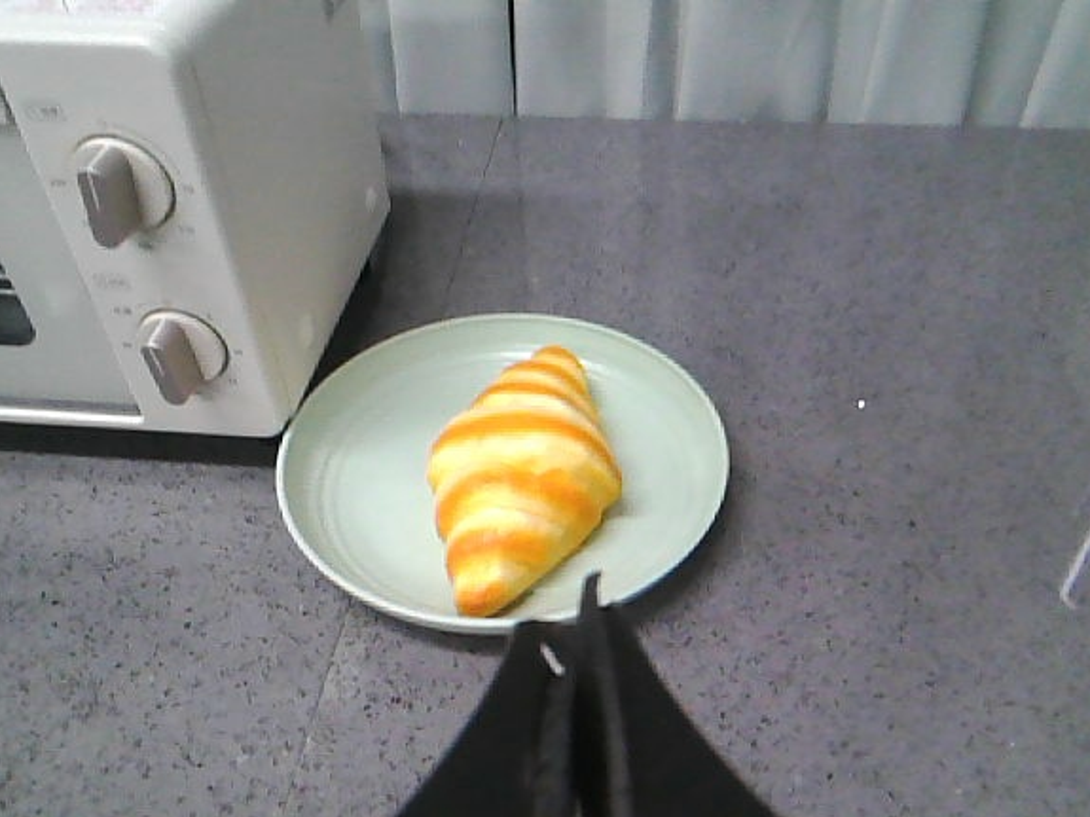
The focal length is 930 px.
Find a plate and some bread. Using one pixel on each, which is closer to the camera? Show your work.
Plate: pixel (357, 503), depth ≈ 41.6 cm
Bread: pixel (520, 469), depth ≈ 37.3 cm
Depths: 37.3 < 41.6
Closer: bread
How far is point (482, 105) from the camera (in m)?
0.72
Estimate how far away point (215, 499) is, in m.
0.43
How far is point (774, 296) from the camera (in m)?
0.54
